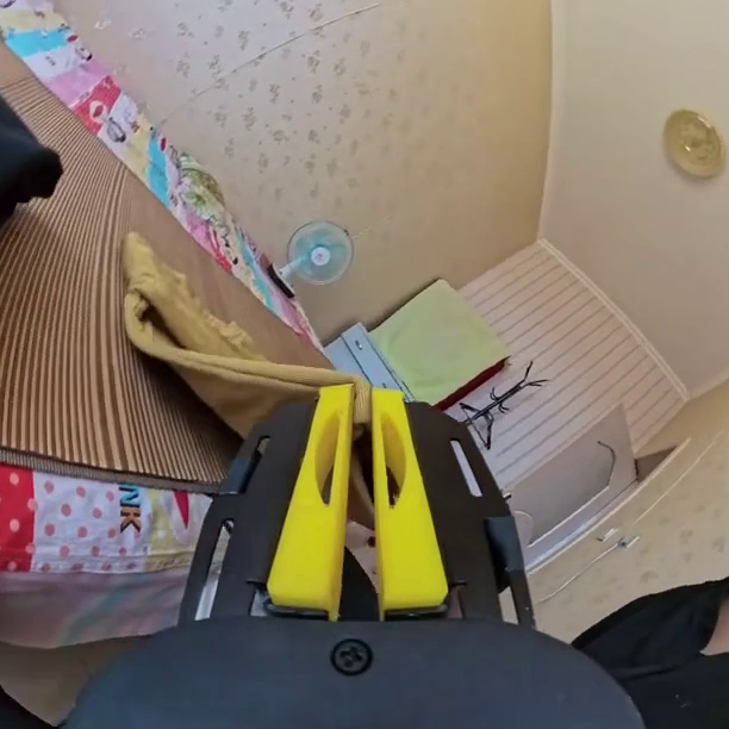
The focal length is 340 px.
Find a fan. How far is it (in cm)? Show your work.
Pixel: (321, 250)
Edge pixels: (287, 253), (353, 253)
Size in the image = 353 − 287 = 66 px
Actual size ≈ 34.3 cm
Depth = focal length × actual size ÷ size in the image = 340 × 34.3 ÷ 66 = 176.7 cm
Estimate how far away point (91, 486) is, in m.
0.220
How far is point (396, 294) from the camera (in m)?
2.587
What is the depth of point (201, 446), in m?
0.403
